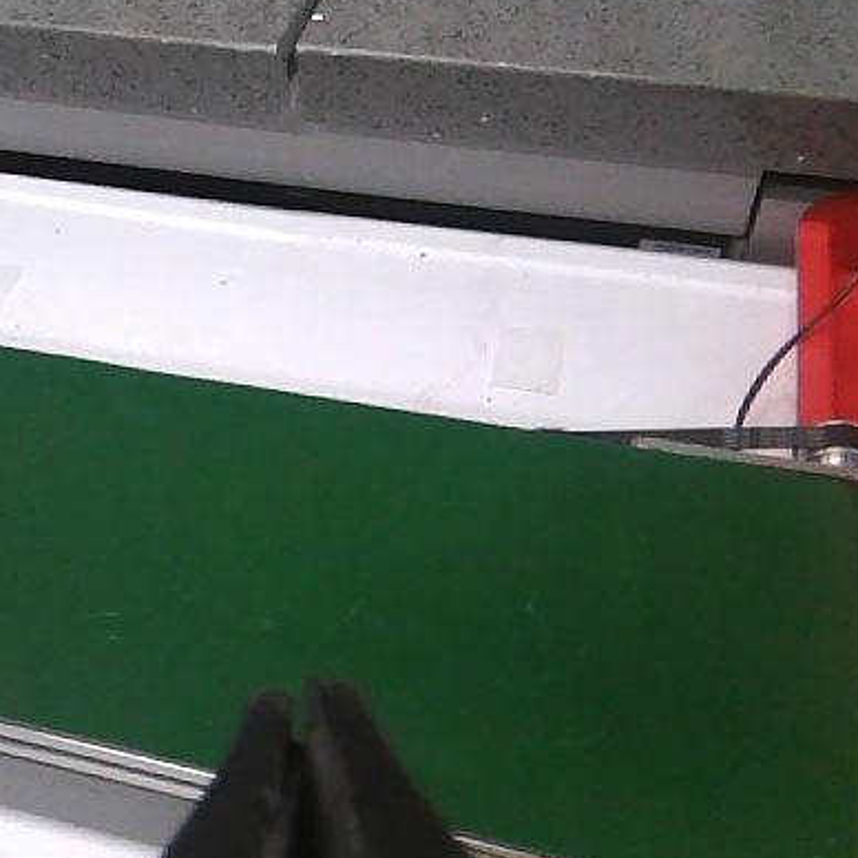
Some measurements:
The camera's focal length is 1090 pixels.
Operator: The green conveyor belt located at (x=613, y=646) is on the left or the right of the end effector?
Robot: right
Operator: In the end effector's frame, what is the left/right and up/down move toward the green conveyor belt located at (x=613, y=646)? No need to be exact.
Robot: right by 9 cm, then down by 9 cm
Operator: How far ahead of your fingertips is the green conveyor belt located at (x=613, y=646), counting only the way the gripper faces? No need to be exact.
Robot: 19 cm
